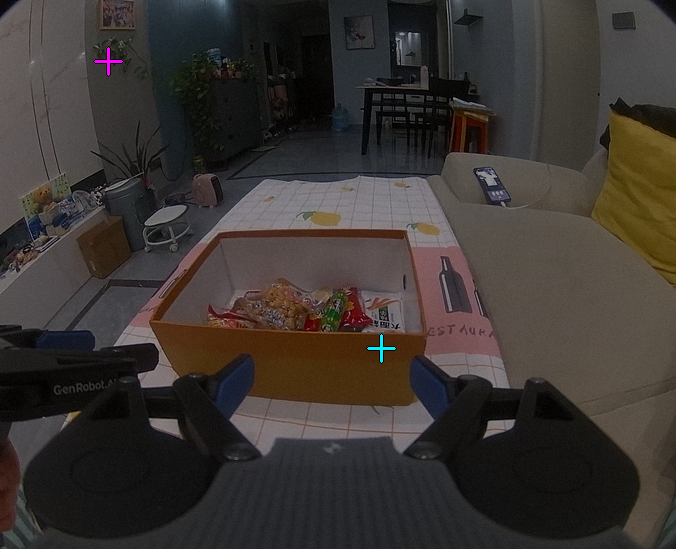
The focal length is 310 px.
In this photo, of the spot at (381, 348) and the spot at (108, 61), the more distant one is the spot at (108, 61).
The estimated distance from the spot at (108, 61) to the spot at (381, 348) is 2.6 meters.
